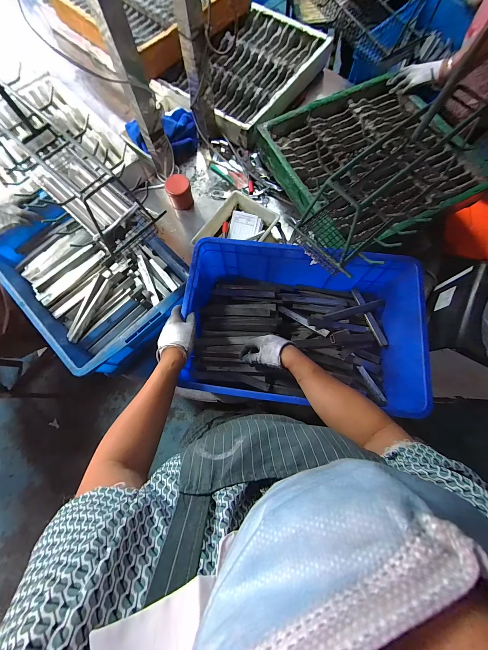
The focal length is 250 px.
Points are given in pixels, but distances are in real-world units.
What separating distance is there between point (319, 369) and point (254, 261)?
13.12 inches

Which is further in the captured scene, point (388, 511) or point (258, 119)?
point (258, 119)

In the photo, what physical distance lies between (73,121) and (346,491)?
1.28 metres

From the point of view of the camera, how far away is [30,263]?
0.71 m

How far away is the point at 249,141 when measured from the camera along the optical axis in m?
0.87

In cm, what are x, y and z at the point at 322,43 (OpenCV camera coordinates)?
(27.8, -99.9, 90.4)

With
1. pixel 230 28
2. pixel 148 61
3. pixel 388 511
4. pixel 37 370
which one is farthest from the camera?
pixel 37 370

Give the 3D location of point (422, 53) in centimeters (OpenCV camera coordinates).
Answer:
(69.0, -105.4, 98.7)

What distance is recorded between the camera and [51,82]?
0.92 metres

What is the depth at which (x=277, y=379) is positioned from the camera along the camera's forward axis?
62.5 centimetres

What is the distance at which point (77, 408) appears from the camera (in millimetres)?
1351

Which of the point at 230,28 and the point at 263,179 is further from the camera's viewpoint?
the point at 230,28

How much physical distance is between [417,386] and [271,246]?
43.0 cm

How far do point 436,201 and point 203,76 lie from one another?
757 millimetres

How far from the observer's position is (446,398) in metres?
0.91

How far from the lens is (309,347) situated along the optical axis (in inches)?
24.76

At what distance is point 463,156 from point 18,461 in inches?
85.10

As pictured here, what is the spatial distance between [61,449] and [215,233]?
1.33 meters

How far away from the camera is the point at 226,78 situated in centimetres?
90.5

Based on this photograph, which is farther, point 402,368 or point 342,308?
point 342,308

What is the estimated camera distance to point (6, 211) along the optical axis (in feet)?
2.10

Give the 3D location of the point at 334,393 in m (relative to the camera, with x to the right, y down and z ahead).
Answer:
(0.156, 0.118, 0.440)

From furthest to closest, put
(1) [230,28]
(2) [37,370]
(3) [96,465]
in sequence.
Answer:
1. (2) [37,370]
2. (1) [230,28]
3. (3) [96,465]
